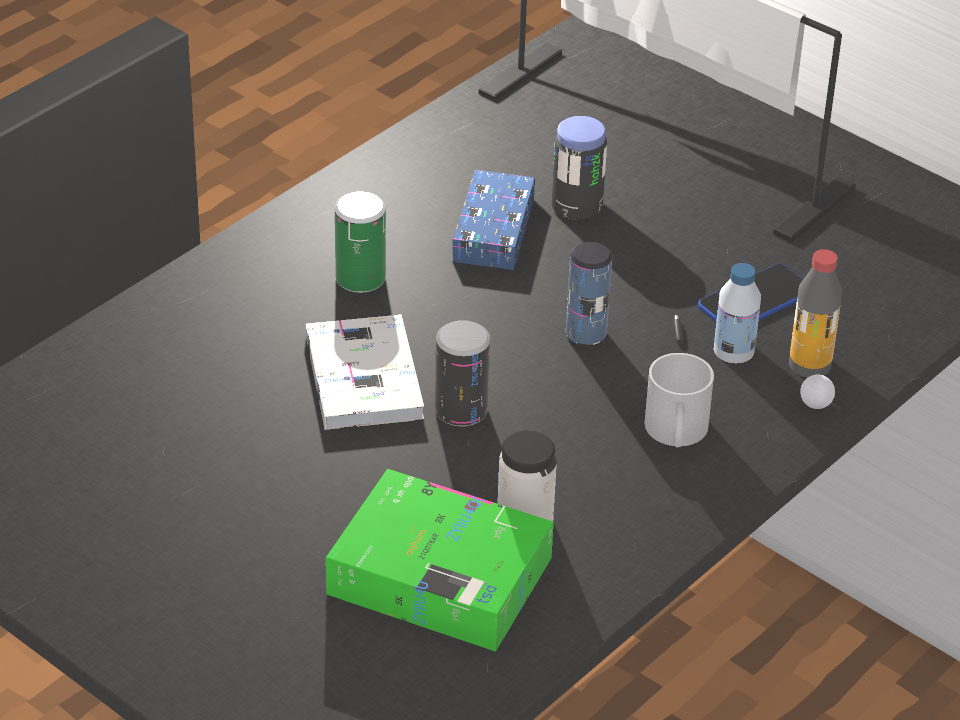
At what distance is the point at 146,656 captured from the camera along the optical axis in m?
2.861

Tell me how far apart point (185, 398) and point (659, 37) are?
86.5cm

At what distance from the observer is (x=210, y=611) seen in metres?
2.916

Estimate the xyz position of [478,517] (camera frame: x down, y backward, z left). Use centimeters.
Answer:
(18.2, -295.6, 0.2)

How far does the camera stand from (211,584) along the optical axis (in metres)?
2.949

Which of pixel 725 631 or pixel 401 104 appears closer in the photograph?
pixel 725 631

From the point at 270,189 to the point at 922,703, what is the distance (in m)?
1.702

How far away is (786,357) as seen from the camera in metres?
3.282

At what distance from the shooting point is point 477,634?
9.427 ft

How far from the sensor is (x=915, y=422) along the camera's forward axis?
3.864 meters

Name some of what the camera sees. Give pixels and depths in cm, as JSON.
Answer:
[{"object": "box", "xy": [440, 559], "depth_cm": 290.3}, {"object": "can", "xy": [588, 293], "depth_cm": 322.9}]

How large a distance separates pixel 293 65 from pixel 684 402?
7.785ft

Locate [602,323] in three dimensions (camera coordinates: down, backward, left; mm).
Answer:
(-47, -3270, -156)

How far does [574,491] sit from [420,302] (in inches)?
15.86

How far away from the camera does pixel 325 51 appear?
17.501 ft

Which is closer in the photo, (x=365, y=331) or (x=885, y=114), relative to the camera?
(x=365, y=331)

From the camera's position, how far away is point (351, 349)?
324.0cm

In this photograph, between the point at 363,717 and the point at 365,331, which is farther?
the point at 365,331
